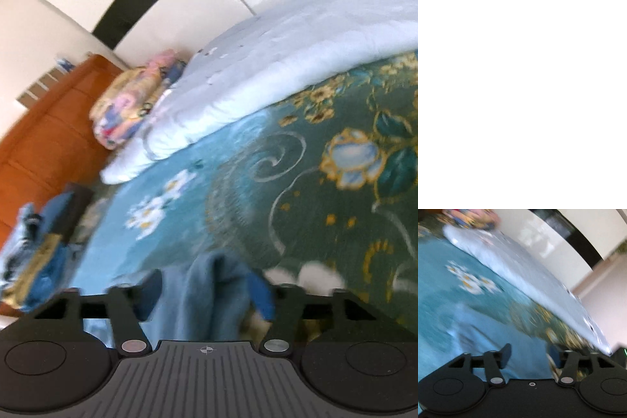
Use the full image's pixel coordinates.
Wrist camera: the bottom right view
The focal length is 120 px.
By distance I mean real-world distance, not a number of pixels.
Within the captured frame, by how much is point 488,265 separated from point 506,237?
94.2cm

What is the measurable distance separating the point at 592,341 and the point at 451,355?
82.5 cm

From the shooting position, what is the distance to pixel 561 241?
1485mm

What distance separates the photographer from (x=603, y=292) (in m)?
2.613

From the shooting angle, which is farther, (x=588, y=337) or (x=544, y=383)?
(x=588, y=337)

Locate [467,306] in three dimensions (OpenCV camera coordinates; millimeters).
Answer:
(-141, -18, 288)

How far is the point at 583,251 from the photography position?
1513 mm

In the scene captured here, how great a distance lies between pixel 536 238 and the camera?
149.9 centimetres

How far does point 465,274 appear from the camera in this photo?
0.372 meters

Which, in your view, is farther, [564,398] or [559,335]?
[559,335]

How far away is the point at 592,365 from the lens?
0.219 feet

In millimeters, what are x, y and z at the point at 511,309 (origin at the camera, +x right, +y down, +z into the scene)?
(-37, -15, 410)

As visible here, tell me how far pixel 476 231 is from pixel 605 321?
2850mm

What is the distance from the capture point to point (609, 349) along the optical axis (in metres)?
0.776

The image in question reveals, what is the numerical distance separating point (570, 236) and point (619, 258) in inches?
96.07

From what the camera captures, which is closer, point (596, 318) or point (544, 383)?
point (544, 383)

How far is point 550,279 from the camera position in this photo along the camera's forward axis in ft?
3.287
